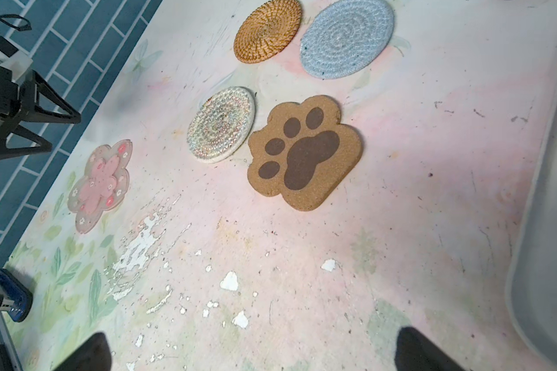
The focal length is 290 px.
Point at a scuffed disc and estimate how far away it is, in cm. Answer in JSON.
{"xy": [220, 126], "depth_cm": 38.7}
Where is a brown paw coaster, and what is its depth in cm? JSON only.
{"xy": [307, 149], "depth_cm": 30.2}
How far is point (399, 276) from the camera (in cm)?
22.0
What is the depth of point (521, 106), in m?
0.223
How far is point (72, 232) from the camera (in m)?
0.481
